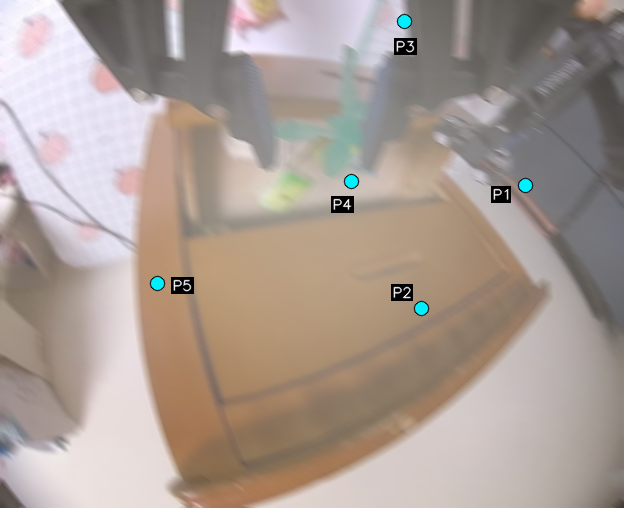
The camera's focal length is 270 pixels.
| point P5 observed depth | 19.3 centimetres |
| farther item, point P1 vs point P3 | point P1 |
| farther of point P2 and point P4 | point P4 |
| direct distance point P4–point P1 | 146.2 centimetres |
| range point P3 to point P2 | 50.7 centimetres |
